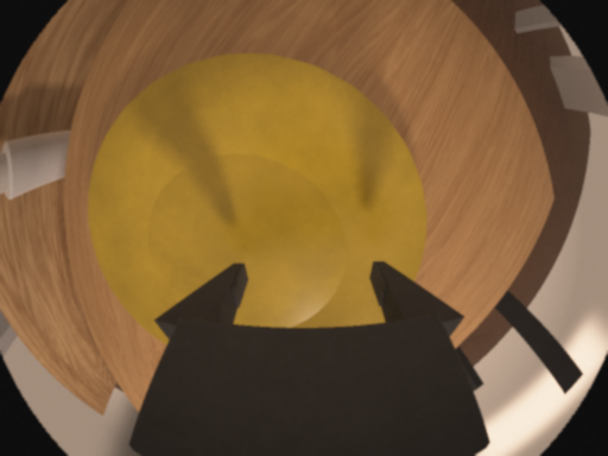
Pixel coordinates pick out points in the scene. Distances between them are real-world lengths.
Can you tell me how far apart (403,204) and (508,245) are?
22.6cm

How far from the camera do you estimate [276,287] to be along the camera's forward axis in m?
0.151

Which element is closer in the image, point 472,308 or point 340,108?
point 340,108

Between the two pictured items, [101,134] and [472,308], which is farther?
[472,308]

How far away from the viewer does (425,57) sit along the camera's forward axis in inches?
3.67

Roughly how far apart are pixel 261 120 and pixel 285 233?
72 mm

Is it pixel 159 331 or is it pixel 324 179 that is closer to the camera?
pixel 324 179

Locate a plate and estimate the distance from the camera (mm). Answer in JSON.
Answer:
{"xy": [254, 194], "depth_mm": 121}

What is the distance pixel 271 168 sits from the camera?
0.381 feet

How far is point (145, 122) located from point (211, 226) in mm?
82

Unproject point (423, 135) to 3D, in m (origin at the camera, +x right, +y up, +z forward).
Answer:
(0.085, 0.066, 0.118)

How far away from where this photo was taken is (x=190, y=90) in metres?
0.082

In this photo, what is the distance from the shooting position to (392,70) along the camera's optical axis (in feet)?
0.324

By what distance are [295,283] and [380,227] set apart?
75 millimetres

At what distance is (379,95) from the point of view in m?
0.106

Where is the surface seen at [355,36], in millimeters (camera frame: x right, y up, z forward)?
(34, 125, 88)

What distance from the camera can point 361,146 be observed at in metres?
0.106

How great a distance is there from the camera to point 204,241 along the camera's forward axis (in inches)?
5.14
